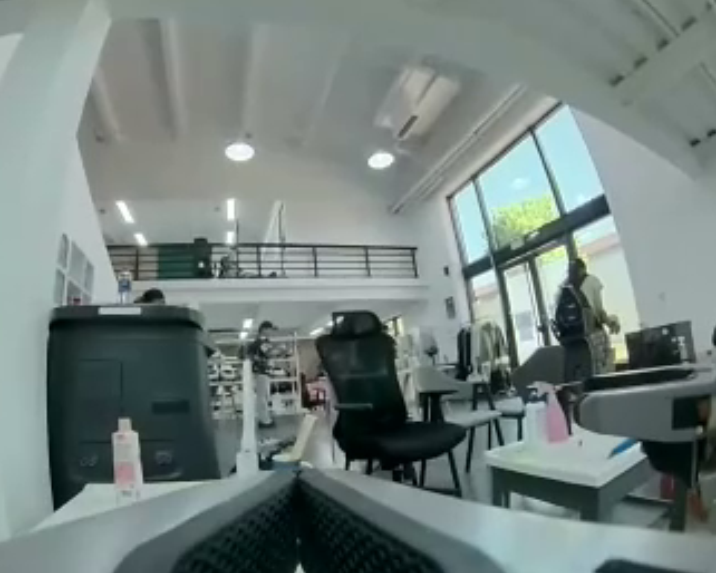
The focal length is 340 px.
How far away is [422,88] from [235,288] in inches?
180.54

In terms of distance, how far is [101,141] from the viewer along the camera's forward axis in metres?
5.17

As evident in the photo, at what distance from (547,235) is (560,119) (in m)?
1.80

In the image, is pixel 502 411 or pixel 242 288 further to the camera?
pixel 242 288

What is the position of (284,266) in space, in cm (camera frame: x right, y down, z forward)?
(-144.3, -41.0, 654.8)

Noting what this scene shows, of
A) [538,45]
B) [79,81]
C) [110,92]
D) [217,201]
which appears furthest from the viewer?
[217,201]

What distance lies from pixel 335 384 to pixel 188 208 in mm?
5852

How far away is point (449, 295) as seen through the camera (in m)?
6.75

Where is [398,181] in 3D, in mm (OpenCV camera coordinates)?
(901, -2276, 7301)

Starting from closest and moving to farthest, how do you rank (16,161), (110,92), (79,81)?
(16,161)
(79,81)
(110,92)

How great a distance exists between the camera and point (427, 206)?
284.51 inches

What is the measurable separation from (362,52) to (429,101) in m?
1.31

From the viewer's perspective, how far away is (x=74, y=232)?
203.2 cm

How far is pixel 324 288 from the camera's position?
648.1cm

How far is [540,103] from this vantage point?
4.66 meters

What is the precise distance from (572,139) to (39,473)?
6.34 m

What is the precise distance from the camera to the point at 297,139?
644.3 cm

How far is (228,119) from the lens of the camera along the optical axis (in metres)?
5.77

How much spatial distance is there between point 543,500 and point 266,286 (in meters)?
5.78

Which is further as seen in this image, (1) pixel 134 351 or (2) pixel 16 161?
(1) pixel 134 351

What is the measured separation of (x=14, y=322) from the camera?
1.810ft

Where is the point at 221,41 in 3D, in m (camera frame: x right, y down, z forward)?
(-1.955, -3.905, 4.381)

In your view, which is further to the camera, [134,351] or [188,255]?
[188,255]
